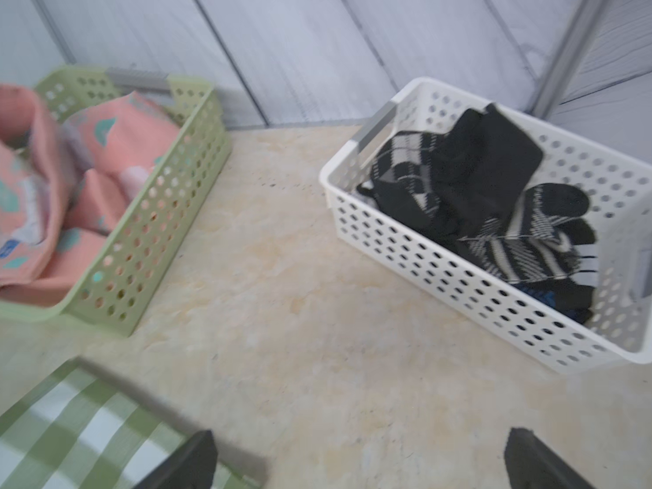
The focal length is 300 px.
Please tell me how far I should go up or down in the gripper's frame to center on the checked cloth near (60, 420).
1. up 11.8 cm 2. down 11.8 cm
2. down 11.8 cm
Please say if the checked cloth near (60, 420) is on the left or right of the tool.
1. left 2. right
1. left
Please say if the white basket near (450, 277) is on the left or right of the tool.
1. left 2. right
2. right
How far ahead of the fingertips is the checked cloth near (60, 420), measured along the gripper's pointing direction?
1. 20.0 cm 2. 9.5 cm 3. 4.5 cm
2. 9.5 cm
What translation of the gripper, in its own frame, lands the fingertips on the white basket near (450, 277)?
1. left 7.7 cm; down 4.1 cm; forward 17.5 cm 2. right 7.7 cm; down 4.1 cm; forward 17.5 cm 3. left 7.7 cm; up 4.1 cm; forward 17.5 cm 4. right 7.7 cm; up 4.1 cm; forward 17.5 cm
2. right 7.7 cm; down 4.1 cm; forward 17.5 cm
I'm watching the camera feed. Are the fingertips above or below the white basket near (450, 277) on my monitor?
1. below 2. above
1. below
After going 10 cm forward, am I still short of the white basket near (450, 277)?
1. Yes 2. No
1. Yes
